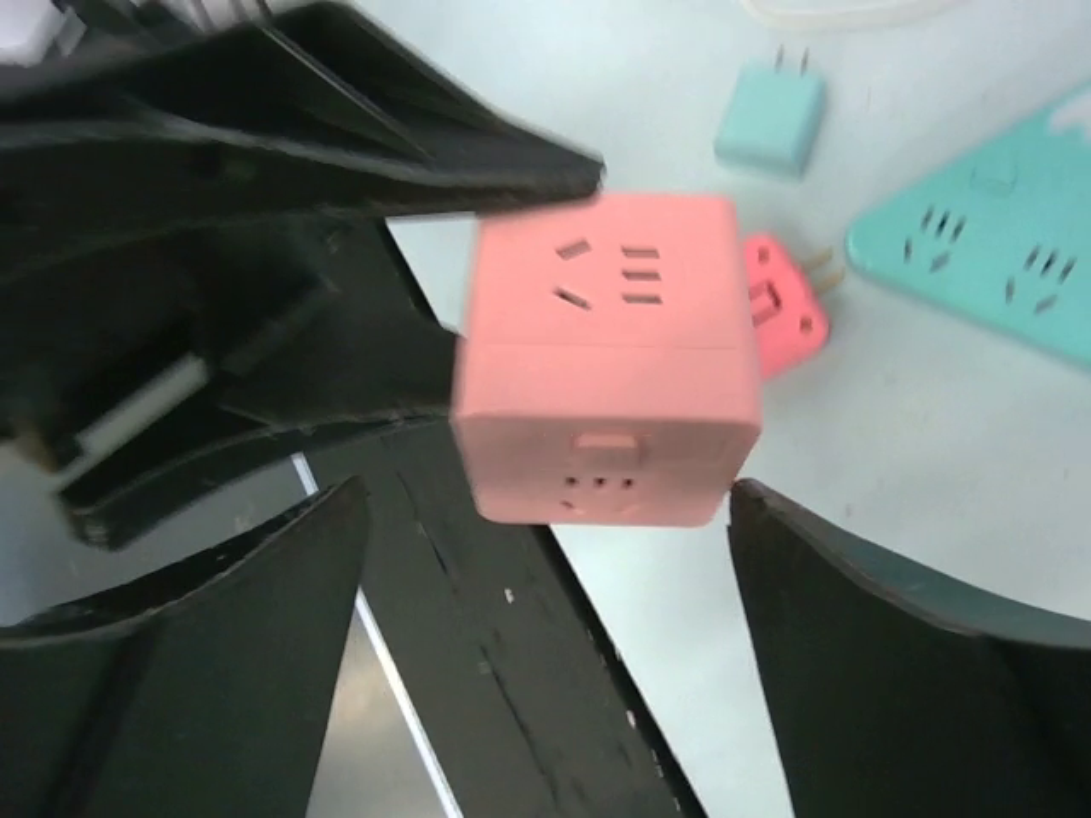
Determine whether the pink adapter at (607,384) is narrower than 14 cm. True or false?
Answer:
true
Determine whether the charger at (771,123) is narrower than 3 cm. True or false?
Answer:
false
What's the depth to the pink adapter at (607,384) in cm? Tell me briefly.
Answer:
Around 12.6 cm.
